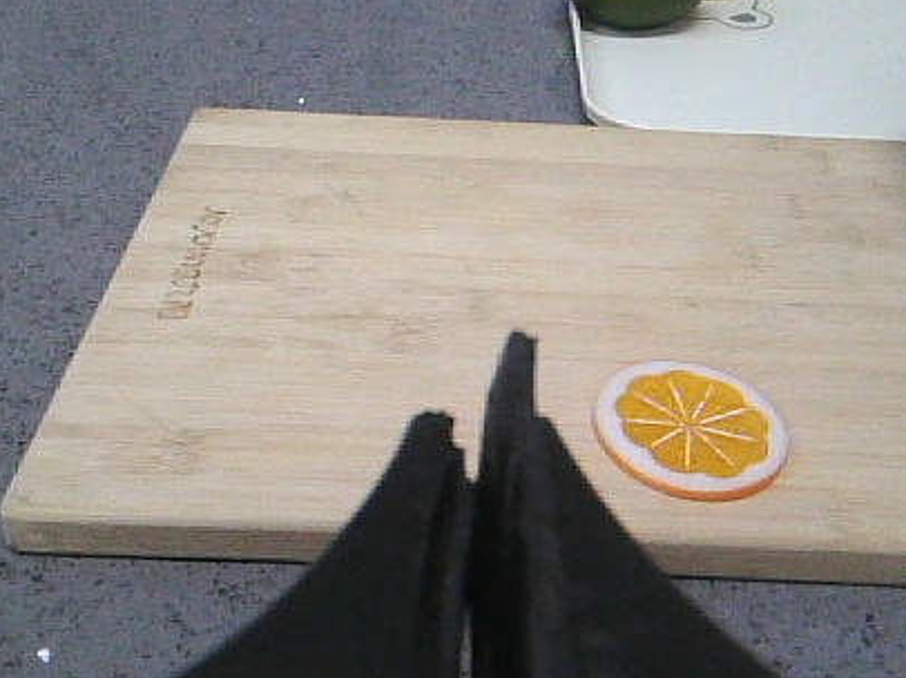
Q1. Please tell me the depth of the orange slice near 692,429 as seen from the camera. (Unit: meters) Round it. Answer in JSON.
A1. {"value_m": 0.33}

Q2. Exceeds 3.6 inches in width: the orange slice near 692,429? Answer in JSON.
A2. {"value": false}

